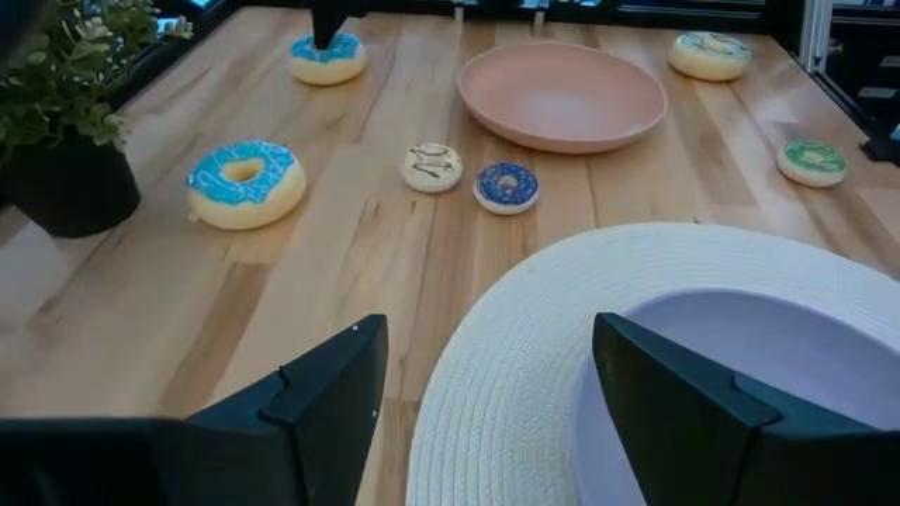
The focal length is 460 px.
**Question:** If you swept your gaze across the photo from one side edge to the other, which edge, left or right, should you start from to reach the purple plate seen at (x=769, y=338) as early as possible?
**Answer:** right

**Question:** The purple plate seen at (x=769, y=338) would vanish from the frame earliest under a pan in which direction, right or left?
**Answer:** left

